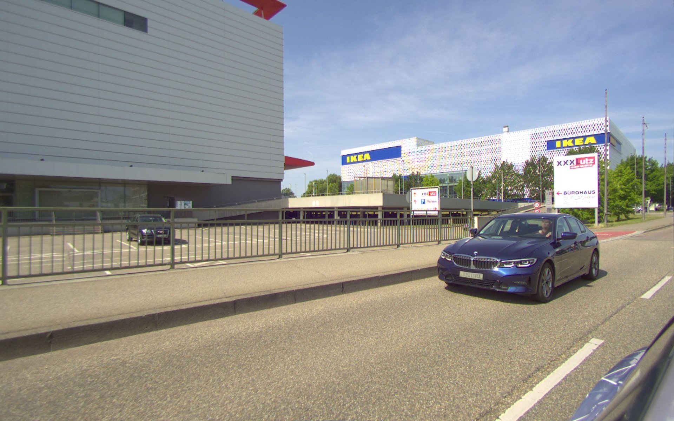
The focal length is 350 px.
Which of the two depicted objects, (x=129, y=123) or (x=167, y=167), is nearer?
(x=129, y=123)

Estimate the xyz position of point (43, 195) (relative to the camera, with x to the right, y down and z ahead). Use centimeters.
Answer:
(-2643, -97, 3185)

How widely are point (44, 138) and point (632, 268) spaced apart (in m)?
42.0

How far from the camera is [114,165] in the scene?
35.8 m

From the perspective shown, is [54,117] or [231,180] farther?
[231,180]

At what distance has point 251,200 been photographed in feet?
155

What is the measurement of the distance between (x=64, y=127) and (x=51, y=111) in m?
1.63

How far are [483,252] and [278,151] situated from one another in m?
45.2

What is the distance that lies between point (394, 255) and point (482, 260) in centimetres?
344

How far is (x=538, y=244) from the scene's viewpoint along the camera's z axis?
5903mm

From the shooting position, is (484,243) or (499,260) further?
(484,243)

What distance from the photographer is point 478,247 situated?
243 inches

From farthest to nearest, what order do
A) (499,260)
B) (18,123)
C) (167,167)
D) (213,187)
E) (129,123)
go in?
(213,187)
(167,167)
(129,123)
(18,123)
(499,260)

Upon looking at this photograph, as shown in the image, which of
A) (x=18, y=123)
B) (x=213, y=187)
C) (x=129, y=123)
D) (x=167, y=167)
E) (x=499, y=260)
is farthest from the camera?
(x=213, y=187)

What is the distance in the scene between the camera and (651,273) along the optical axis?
815 centimetres

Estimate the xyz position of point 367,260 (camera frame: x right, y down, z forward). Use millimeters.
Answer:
(859, 1265, 8508)

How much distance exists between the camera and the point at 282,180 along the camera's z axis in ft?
164

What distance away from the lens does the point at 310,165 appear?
174 ft

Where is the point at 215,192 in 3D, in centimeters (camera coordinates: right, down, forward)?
(-1466, -172, 4374)

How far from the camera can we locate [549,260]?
575cm

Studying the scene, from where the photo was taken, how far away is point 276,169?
1929 inches

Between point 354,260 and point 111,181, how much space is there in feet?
120

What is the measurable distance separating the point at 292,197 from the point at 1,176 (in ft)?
103
